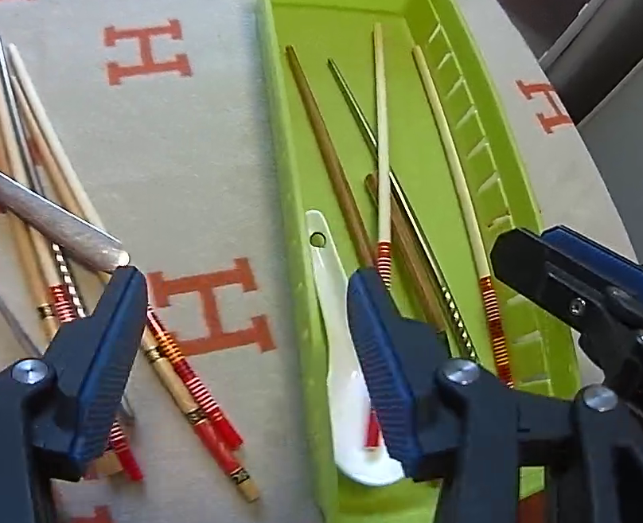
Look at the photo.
the spot at <90, 150> depth (m):
0.217
the spot at <452, 328> depth estimate (m):
0.233
depth at the spot at <98, 408> (m):
0.078
